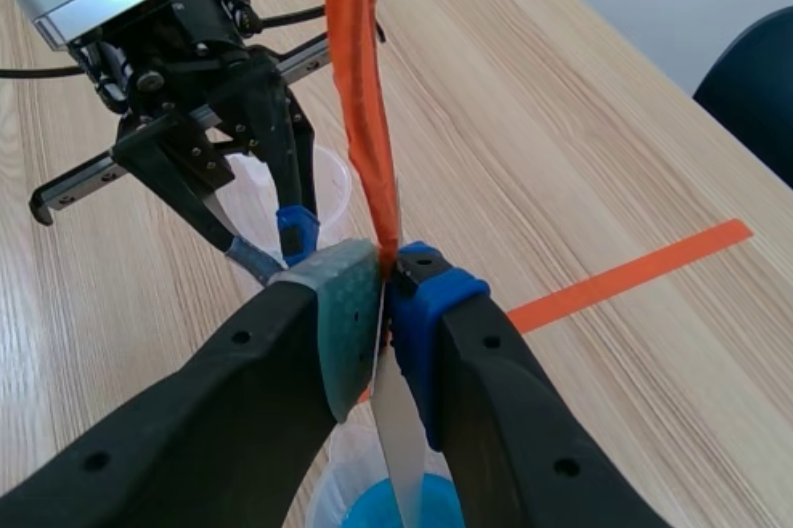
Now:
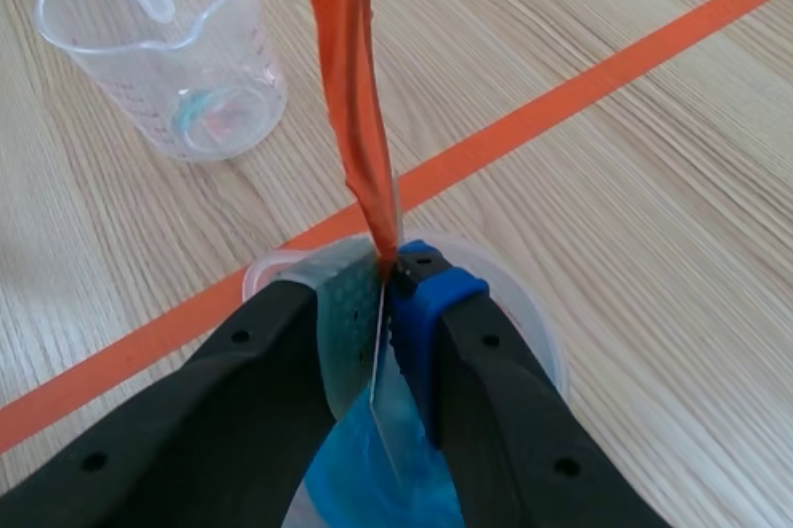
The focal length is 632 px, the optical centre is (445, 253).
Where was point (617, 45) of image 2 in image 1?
[591, 271]
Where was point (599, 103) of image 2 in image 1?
[572, 316]
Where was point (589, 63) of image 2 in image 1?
[570, 282]
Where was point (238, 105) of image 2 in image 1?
hidden
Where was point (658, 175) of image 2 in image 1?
[604, 381]
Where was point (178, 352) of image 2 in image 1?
hidden
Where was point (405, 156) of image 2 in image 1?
hidden
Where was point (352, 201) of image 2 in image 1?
hidden
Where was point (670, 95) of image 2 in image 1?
[622, 319]
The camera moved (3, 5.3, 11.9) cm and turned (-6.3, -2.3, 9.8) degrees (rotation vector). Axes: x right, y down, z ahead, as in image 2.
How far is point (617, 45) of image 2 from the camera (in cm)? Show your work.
Match in image 1: (591, 271)
Lens distortion: small
Without the rotation = (591, 271) rotated by (6.3, 2.3, -9.8) degrees = (614, 174)
Parallax in y = 174 - 45 = 129 px
Pixels from centre = 174 - 253 = -79 px
Depth = (focal length * move down - pixels from centre * move ahead) / parallax = (632 * 5.3 - (-79) * 11.9) / 129 = (3349.6 - (-940.1)) / 129 = 4289.7 / 129 = 33.3 cm
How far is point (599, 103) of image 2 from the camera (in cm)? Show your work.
Match in image 1: (572, 316)
Lens distortion: small
Without the rotation = (572, 316) rotated by (6.3, 2.3, -9.8) degrees = (601, 222)
Parallax in y = 222 - 103 = 119 px
Pixels from centre = 222 - 253 = -31 px
Depth = (focal length * move down - pixels from centre * move ahead) / parallax = (632 * 5.3 - (-31) * 11.9) / 119 = (3349.6 - (-368.9)) / 119 = 3718.5 / 119 = 31.2 cm
